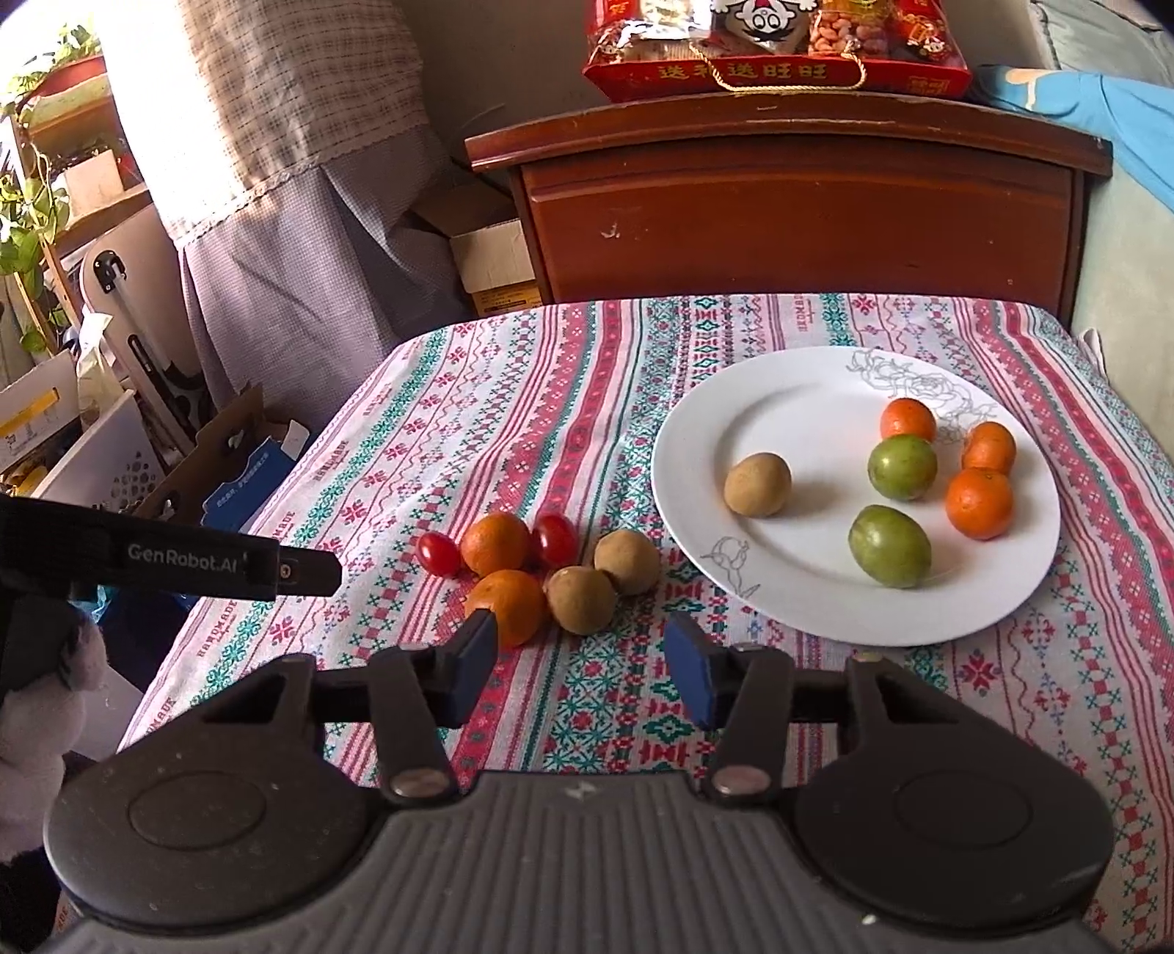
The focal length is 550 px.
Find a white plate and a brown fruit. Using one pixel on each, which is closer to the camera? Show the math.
White plate: at (807, 410), depth ≈ 28.2 cm
Brown fruit: at (757, 483), depth ≈ 22.0 cm
Compare the depths: 22.0 < 28.2
Closer to the camera: brown fruit
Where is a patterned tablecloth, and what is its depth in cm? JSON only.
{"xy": [412, 456], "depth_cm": 34.0}
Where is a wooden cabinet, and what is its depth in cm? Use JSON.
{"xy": [799, 213], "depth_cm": 33.1}
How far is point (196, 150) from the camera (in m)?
0.399
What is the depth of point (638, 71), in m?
0.448
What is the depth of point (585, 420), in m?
0.320
